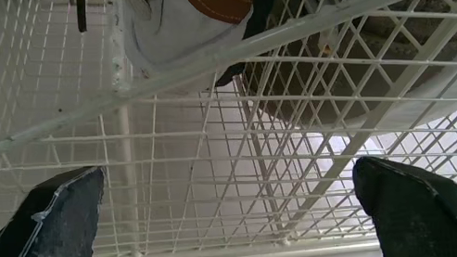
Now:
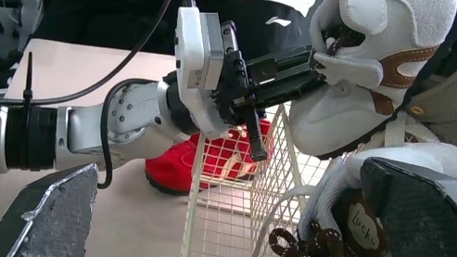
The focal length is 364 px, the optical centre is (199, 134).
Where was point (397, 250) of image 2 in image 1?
on the gripper
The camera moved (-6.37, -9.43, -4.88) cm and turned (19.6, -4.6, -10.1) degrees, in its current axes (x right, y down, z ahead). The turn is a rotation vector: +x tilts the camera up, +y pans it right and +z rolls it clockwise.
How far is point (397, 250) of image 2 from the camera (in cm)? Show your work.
Match in image 1: it moves with the camera, so can't triangulate
Estimated depth ≈ 8.6 cm
